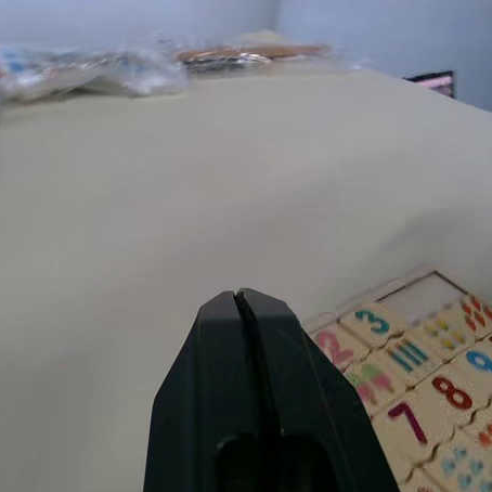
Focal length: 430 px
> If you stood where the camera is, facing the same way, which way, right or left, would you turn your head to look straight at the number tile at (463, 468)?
Right.
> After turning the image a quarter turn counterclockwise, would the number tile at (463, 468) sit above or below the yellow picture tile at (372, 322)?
Above.
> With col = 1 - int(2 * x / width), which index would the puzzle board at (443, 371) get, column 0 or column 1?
Column 0.
